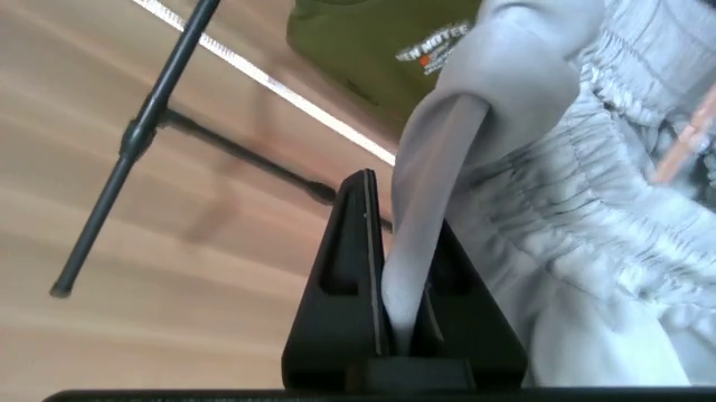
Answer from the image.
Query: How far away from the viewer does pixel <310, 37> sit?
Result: about 711 mm
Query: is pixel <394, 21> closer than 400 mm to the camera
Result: no
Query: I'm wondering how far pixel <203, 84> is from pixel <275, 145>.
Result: about 206 mm
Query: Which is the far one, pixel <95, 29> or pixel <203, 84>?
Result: pixel <203, 84>
